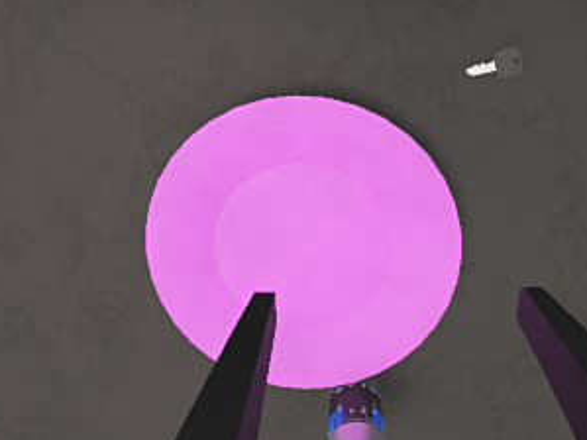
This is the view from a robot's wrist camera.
1. How far back from the key located at (x=501, y=63) is the plate located at (x=305, y=236) along the optical axis?
Options: 5.4 centimeters | 3.0 centimeters
5.4 centimeters
2. How far do you reckon the key located at (x=501, y=63) is from the bottle located at (x=356, y=437)?
Options: 277.2 centimeters | 60.7 centimeters | 129.7 centimeters | 28.4 centimeters
28.4 centimeters
3. What's the range from the camera to the point at (x=18, y=38)?
Options: 83.7 centimeters | 17.3 centimeters | 184.2 centimeters | 38.1 centimeters
38.1 centimeters
4. What depth does the camera see the bottle located at (x=356, y=437) at?
Options: 17.7 centimeters | 37.3 centimeters | 78.6 centimeters
37.3 centimeters
5. the camera and the point at (x=328, y=160) less than 20 centimeters apart?
Options: Yes | No
No
6. Let me know the depth of the point at (x=360, y=380).
Options: 21.6 centimeters | 179.7 centimeters | 43.8 centimeters | 88.7 centimeters
43.8 centimeters
7. From where this photo was taken, how far away is the point at (x=193, y=283)?
Options: 84.3 centimeters | 42.2 centimeters
42.2 centimeters
